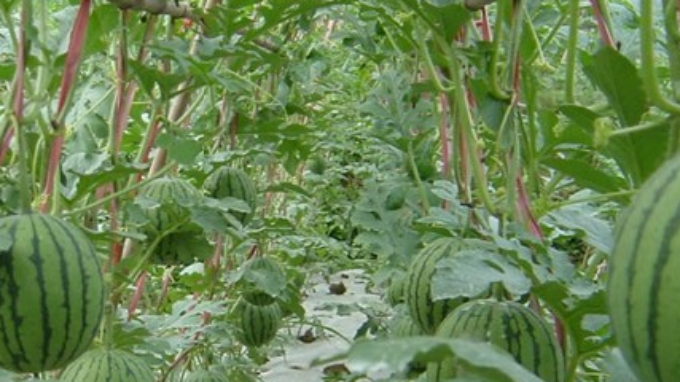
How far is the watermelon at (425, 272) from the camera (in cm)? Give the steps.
Opposite edges: (440, 238), (430, 334)
Actual size ≈ 19.1 cm
Apparent size = √((440 − 430)² + (334 − 238)²) = 97 px
Focal length ≈ 1020 px
Depth = focal length × actual size / apparent size = 1020 × 19.1 / 97 = 200.8 cm
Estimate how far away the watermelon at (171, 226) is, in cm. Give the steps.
Opposite edges: (165, 176), (182, 266)
Actual size ≈ 24.9 cm
Apparent size = √((182 − 165)² + (266 − 176)²) = 92 px
Depth = focal length × actual size / apparent size = 1020 × 24.9 / 92 = 276.1 cm
